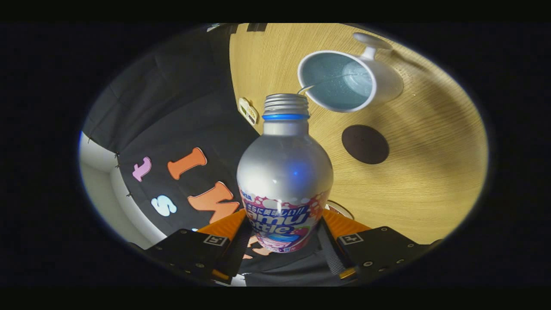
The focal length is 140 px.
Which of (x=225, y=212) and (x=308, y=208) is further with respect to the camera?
(x=225, y=212)

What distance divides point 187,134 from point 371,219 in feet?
2.761

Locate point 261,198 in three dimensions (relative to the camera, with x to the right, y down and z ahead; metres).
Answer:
(-0.010, 0.026, 0.080)

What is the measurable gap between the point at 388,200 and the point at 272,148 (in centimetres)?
29.3

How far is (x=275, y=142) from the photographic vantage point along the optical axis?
8.2 cm

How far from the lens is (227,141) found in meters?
0.647

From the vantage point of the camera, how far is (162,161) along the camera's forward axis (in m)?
0.533

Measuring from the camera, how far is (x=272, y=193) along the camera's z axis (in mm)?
76

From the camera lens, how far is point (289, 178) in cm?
7.4

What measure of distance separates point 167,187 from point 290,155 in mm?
736

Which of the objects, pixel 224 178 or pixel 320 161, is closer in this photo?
pixel 320 161

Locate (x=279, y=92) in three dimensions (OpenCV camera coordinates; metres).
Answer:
(0.002, -0.177, 0.284)

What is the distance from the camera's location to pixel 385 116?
5.33 inches

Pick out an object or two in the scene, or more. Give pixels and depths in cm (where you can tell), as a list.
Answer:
- bottle [285,172]: 7.5 cm
- dark round coaster [365,144]
- white cup [340,80]

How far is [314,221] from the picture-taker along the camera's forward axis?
0.321 feet

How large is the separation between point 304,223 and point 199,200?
2.139ft

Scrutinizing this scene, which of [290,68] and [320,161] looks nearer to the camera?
[320,161]

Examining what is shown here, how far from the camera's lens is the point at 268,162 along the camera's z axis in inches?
3.05
